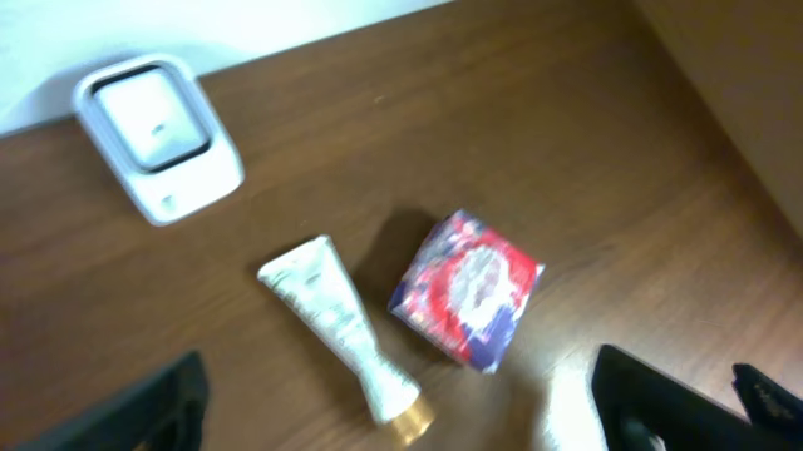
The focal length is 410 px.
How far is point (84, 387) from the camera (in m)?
0.348
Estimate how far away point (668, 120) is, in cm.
67.8
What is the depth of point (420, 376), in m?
0.436
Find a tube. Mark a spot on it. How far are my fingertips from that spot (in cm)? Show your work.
Where the fingertips would meet: at (396, 369), depth ≈ 9.5 cm
Tube: at (305, 276), depth ≈ 40.3 cm
Forward = object depth - fingertip depth = 40.3 - 9.5 = 30.8 cm
Right of the fingertips ≈ -9.3 cm
Down from the fingertips ≈ 1.6 cm
Straight-line distance = sqrt(forward^2 + right^2 + down^2) = sqrt(30.8^2 + (-9.3)^2 + 1.6^2) = 32.2 cm
